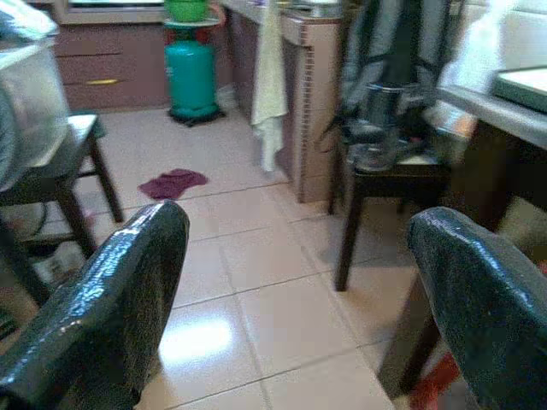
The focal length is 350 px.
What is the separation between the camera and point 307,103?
1168mm

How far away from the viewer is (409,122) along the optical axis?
34.39 inches

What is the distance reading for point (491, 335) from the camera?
0.067 metres

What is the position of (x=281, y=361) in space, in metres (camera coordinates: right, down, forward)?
(0.016, 0.400, 0.854)

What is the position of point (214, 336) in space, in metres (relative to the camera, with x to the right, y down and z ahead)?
(-0.160, 0.357, 0.907)

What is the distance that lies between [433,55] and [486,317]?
103.5 centimetres

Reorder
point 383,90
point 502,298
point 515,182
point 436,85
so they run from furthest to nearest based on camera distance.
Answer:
point 436,85, point 383,90, point 515,182, point 502,298

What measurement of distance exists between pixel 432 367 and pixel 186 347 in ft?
1.946

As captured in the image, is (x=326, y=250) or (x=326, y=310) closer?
(x=326, y=310)

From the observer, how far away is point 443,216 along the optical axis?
0.087 m

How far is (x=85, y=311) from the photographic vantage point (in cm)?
5.6

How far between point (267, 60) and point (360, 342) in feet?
3.193

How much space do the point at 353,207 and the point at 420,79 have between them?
1.315 feet

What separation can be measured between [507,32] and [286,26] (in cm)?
67.0

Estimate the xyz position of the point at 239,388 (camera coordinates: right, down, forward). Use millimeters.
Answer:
(-83, 442, 810)

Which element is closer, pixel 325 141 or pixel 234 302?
pixel 234 302

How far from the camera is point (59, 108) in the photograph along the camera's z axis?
0.944m

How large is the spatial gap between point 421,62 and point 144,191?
1097 millimetres

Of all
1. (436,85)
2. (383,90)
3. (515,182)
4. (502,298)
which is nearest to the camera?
(502,298)

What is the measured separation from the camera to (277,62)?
124.8cm

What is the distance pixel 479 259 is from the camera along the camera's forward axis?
0.228 feet

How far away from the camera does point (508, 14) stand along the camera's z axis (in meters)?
0.696

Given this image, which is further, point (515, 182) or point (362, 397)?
point (362, 397)
